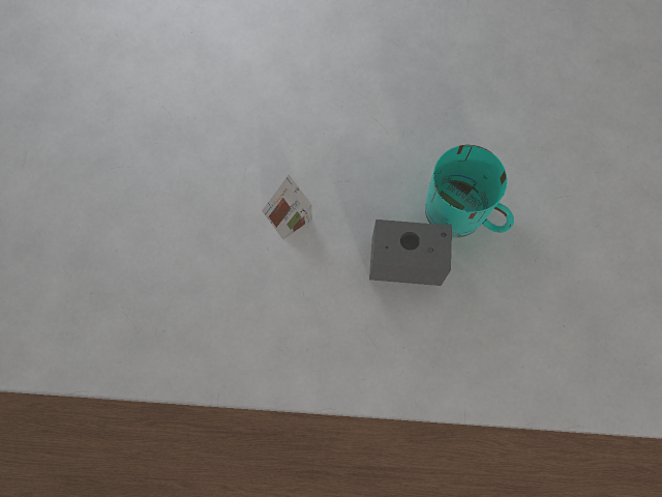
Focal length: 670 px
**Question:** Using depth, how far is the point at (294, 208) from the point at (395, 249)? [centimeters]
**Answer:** 15 cm

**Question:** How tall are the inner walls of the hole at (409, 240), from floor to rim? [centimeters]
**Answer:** 2 cm

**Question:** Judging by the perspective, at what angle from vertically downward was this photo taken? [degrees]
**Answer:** 18 degrees

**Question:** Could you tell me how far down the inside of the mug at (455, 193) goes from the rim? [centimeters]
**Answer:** 11 cm

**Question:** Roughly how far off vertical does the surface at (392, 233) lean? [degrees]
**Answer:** 90 degrees

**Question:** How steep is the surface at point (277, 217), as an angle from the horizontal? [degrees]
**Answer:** 50 degrees

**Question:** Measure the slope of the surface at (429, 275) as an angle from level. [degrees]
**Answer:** 90 degrees

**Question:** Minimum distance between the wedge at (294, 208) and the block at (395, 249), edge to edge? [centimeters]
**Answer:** 9 cm

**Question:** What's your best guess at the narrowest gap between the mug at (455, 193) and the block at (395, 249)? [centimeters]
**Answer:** 1 cm

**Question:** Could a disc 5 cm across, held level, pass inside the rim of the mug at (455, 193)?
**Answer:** yes

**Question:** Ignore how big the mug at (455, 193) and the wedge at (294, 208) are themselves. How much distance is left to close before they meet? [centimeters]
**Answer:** 16 cm

